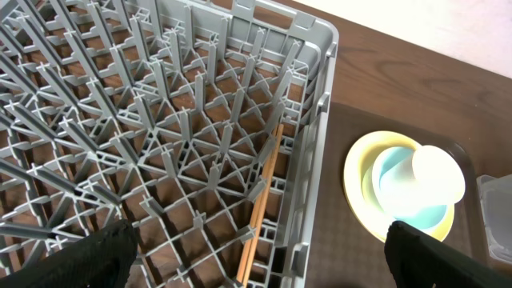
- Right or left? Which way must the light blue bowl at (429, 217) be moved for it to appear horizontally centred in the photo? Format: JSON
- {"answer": "left"}
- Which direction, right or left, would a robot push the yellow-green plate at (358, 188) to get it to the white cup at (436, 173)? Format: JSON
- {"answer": "right"}
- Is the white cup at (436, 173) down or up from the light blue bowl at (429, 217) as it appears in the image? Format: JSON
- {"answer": "up"}
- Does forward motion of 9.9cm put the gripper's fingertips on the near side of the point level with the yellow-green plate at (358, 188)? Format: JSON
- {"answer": true}
